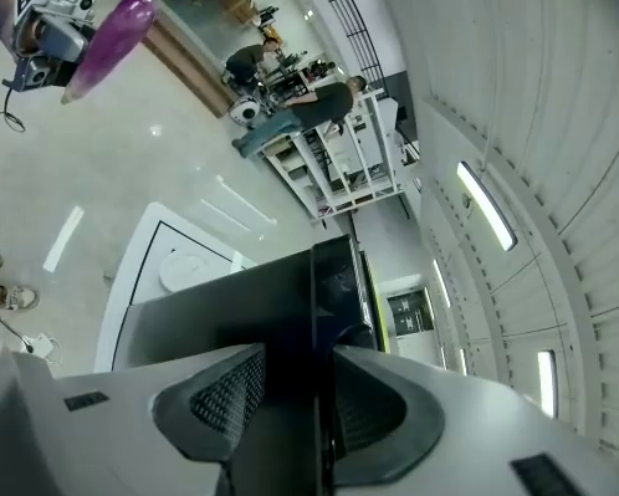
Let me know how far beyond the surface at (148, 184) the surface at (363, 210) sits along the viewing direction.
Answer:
It's 17.3 feet deeper.
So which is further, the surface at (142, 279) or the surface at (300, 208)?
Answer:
I'd go with the surface at (300, 208).
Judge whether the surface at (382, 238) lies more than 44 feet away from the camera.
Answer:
no
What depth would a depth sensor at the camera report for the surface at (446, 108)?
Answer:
6.7 feet.
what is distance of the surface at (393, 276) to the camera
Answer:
Around 19.5 feet.
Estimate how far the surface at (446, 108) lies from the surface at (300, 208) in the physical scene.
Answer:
roughly 10.0 feet
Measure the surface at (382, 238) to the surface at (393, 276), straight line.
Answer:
About 4.4 feet, straight-line.
